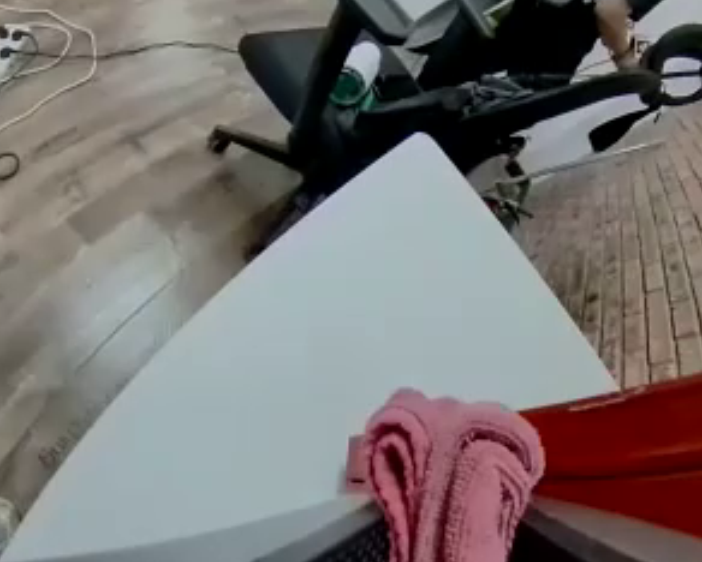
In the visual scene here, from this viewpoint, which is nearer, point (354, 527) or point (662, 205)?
point (354, 527)

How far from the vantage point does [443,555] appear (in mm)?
67

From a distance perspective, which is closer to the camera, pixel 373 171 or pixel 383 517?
pixel 383 517

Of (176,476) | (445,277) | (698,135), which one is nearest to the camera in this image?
(176,476)

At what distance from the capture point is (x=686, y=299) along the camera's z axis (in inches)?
22.60

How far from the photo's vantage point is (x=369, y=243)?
0.944 ft

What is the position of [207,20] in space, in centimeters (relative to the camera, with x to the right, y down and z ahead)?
(-62.4, -104.1, 134.5)

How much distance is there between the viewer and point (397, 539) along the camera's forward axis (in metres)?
0.08

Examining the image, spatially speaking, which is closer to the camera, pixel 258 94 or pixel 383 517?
pixel 383 517

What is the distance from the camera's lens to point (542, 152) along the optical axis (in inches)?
80.96

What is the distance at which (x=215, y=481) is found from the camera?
17.2 cm

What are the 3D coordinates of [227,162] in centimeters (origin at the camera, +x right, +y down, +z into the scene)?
(-39.6, -37.1, 115.3)

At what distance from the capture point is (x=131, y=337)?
0.84 meters

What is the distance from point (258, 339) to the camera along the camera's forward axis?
0.21 m

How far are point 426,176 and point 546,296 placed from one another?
0.22m

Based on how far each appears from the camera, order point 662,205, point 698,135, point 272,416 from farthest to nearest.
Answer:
1. point 698,135
2. point 662,205
3. point 272,416

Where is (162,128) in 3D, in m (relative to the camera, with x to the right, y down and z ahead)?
(-0.589, -0.462, 1.081)

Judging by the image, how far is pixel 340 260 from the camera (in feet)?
0.88

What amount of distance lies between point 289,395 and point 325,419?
0.03 m

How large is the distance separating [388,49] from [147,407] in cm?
117.3

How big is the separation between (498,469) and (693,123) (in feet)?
6.31

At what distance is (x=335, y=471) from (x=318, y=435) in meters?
0.02

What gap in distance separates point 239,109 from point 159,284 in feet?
2.28
